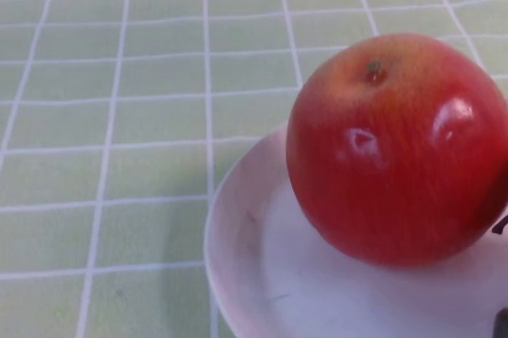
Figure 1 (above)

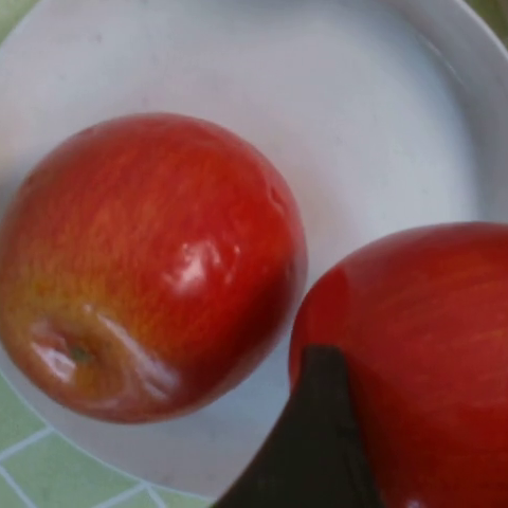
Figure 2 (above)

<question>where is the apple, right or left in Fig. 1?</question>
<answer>right</answer>
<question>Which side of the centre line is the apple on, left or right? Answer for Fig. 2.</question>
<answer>left</answer>
